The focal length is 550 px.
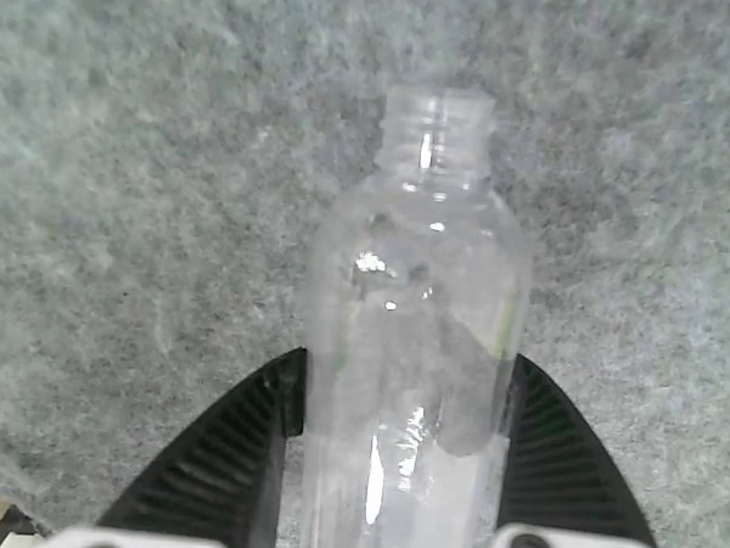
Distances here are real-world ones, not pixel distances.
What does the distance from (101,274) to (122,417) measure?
0.141 feet

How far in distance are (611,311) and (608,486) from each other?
76 millimetres

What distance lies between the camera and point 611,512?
0.081m

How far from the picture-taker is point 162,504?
0.265ft

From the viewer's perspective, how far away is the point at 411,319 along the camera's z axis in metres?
0.133

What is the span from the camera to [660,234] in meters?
0.145

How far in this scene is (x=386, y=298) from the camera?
0.132m

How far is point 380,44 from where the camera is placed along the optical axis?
123 millimetres

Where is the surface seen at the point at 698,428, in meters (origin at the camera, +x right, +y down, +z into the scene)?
(0.102, 0.047, 0.169)

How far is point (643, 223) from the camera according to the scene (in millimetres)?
143

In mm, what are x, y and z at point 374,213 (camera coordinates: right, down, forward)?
(2, -14, 127)

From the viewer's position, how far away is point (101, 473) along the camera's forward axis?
6.38 inches

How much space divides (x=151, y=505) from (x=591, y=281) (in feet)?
0.390

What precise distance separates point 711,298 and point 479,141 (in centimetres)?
8.2

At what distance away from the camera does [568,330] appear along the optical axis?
0.505 feet

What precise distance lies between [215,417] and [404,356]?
50mm

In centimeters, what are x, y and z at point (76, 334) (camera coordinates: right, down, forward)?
(-7.6, 1.6, 14.5)
